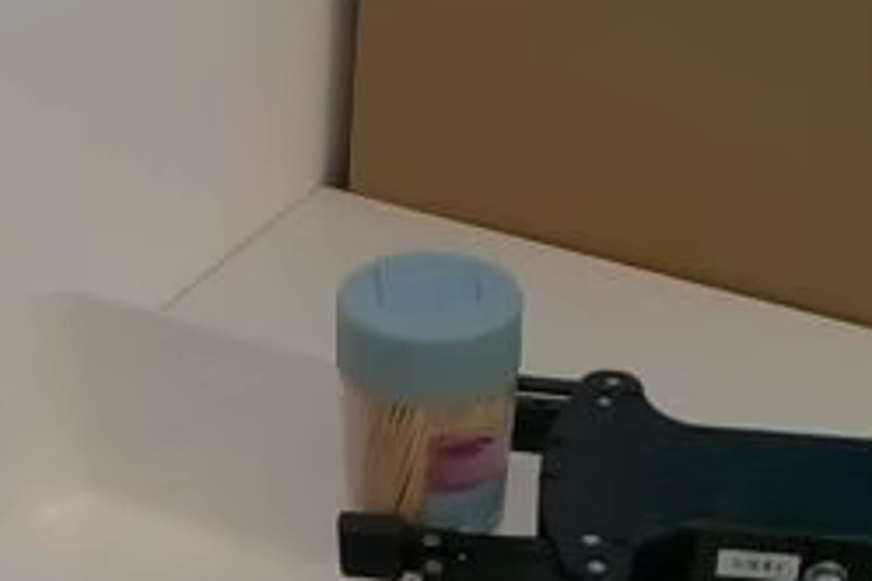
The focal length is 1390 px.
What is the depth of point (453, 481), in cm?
37.3
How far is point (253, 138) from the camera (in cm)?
88.4
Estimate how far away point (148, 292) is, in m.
0.819
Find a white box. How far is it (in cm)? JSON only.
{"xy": [54, 544], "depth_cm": 64.2}
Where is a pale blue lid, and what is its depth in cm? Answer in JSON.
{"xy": [428, 316], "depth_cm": 35.5}
